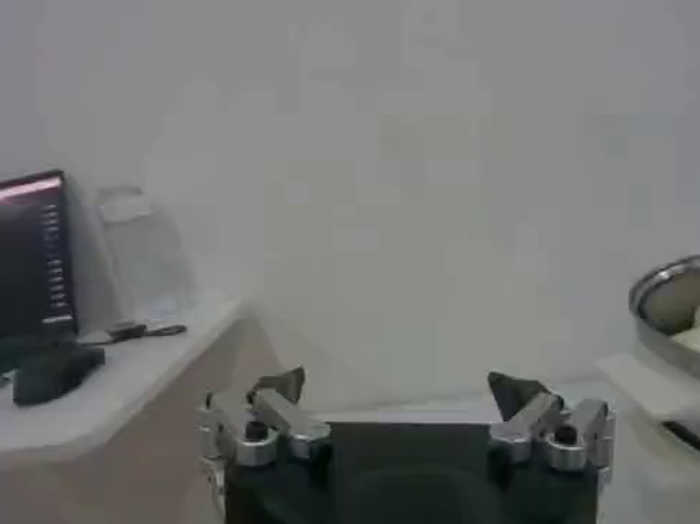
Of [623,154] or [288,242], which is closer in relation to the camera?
[623,154]

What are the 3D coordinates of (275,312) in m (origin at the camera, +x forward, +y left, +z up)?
(0.747, 0.115, -0.080)

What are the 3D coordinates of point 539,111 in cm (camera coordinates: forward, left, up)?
(61.3, -25.3, 20.1)

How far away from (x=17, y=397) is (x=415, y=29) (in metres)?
0.637

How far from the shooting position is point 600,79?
59.0cm

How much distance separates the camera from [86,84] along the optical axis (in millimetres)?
717

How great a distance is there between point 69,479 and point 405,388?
66.1 cm

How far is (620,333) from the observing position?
66.3 centimetres

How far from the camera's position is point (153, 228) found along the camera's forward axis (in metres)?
0.731

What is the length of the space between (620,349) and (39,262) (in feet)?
2.922

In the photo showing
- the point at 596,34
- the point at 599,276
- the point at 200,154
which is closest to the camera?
the point at 596,34

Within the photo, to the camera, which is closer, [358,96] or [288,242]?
[358,96]

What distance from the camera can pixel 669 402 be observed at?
29.0cm

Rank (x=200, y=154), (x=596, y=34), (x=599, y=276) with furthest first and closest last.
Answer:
(x=200, y=154)
(x=599, y=276)
(x=596, y=34)

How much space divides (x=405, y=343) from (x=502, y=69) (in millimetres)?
414

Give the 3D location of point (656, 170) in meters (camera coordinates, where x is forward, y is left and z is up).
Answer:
(0.604, -0.410, 0.123)

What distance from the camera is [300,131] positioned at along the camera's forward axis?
2.219ft

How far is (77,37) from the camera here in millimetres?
704

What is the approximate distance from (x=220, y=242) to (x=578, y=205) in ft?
1.730

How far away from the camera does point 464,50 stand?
0.612 m

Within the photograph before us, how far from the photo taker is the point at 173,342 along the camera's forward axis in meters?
0.610

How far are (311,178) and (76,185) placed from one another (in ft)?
1.244
